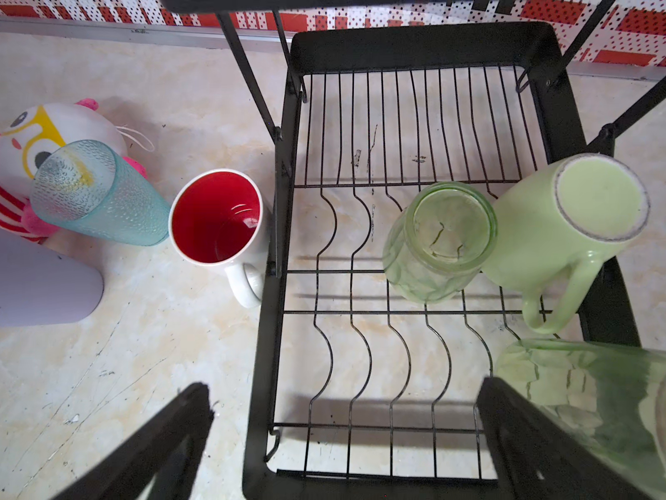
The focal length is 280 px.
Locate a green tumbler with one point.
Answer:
(438,242)

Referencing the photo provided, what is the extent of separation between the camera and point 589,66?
0.372m

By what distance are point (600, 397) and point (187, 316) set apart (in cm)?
34.3

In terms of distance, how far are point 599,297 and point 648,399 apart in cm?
13.5

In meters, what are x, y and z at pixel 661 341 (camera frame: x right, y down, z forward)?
(0.314, 0.081, 0.257)

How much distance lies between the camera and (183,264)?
1.073 ft

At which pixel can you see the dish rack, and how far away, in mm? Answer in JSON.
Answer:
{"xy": [416, 43], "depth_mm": 310}

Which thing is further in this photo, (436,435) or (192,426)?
(436,435)

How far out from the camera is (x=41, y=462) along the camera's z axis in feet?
0.925

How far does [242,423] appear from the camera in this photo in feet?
0.900

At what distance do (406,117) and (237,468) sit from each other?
39.4 centimetres

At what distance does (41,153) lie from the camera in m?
0.289

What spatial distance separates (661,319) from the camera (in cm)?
26.1

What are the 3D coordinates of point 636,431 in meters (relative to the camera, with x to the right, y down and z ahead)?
(0.141, 0.078, 0.125)

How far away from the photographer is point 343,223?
12.29 inches

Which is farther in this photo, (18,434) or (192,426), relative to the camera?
(18,434)

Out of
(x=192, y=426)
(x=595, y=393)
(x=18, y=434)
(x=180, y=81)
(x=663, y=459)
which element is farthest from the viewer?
(x=180, y=81)

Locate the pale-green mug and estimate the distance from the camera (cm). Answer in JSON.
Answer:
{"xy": [562, 225], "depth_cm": 17.0}

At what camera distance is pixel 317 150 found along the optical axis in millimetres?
345

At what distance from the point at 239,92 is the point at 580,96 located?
1.466ft
